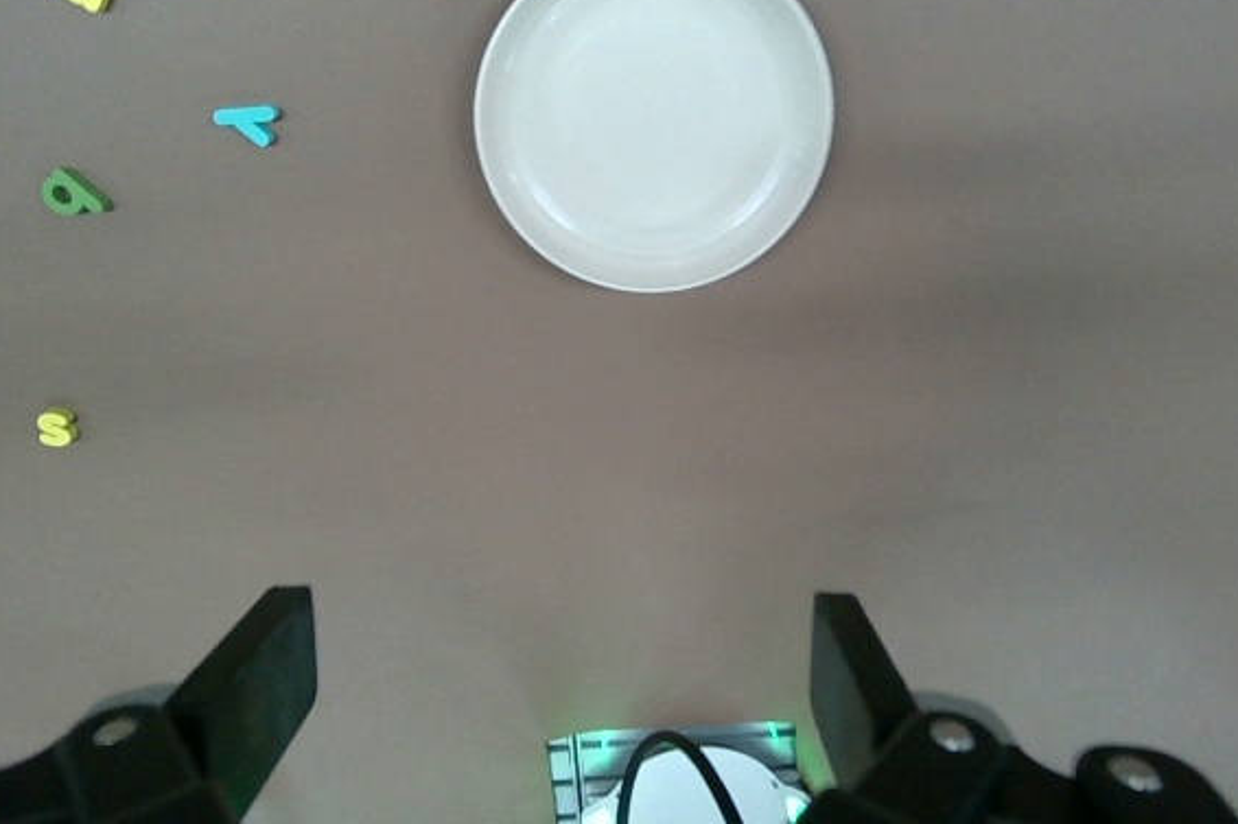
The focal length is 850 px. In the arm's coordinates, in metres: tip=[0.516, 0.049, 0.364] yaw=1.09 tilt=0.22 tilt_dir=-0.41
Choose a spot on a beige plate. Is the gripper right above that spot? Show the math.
Beige plate: pixel (652, 110)
Spot straight below the gripper: (592, 205)
Offset right in the picture: about 0.036 m
Offset up in the picture: about 0.055 m
Picture right, in the arm's axes = (cos(yaw), sin(yaw)) = (cos(1.09), sin(1.09)) = (0.462, 0.887)
Picture up, in the arm's axes = (-sin(yaw), cos(yaw)) = (-0.887, 0.462)
Move = offset right * picture right + offset up * picture up = 0.036 * (0.462, 0.887) + 0.055 * (-0.887, 0.462) = (-0.032, 0.057) m
Goal = tip + move = (0.516, 0.049) + (-0.032, 0.057) = (0.484, 0.106) m
Length of the move = sqrt((-0.032)^2 + 0.057^2) = 0.065 m
Lined up (within 0.02 m)? 0.065 >= 0.02, so no
